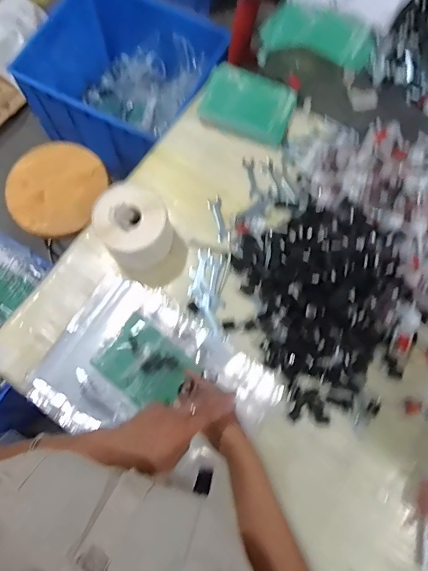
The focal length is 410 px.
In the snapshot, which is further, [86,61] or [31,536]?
[86,61]

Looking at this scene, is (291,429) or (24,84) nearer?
(291,429)

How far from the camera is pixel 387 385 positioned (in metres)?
0.728

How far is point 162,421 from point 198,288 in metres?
0.328

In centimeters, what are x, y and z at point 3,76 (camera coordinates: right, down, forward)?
(-85.3, -84.5, 164.1)

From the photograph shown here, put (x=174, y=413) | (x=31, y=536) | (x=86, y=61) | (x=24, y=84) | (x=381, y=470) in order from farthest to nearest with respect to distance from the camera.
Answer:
1. (x=86, y=61)
2. (x=24, y=84)
3. (x=381, y=470)
4. (x=174, y=413)
5. (x=31, y=536)

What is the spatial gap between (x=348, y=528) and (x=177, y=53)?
60.98 inches

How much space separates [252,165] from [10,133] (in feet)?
4.409

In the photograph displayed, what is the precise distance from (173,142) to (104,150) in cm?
56.7

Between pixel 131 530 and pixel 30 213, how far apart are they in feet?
3.265

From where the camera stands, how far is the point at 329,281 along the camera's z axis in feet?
2.326

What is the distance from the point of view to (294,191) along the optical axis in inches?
32.56

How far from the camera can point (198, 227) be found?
0.804 metres

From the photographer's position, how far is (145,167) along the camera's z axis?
0.855m

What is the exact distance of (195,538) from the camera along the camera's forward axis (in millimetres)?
305

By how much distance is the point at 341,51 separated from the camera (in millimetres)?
823

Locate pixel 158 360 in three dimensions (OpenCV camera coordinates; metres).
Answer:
(-0.098, 0.133, 0.724)

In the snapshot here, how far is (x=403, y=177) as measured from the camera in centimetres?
77.7

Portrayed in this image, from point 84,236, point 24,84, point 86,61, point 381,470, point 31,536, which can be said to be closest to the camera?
point 31,536

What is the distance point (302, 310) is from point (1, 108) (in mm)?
1552

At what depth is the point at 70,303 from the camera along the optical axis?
2.547 ft

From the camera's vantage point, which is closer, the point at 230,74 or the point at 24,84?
the point at 230,74

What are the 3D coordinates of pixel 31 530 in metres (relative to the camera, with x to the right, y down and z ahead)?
(-0.120, 0.161, 0.269)
